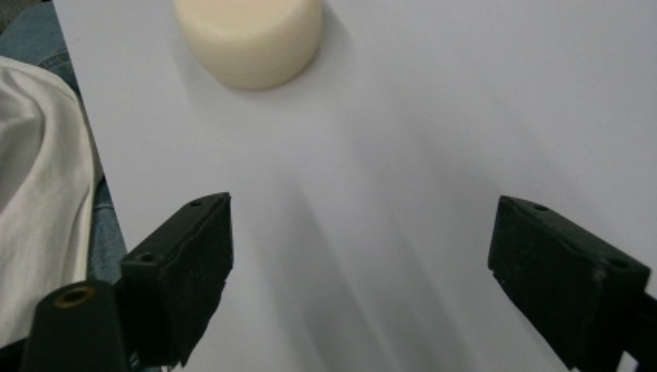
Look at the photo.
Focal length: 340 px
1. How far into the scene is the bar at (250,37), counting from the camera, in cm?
The camera is 13.5 cm from the bar at (250,37).
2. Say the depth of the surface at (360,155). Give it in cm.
About 15.2 cm.
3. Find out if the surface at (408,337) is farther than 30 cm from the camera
nope
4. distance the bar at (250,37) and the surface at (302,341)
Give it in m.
Around 0.122 m.
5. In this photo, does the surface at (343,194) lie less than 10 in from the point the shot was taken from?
yep
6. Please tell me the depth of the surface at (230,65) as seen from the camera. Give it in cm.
Close to 14.5 cm.
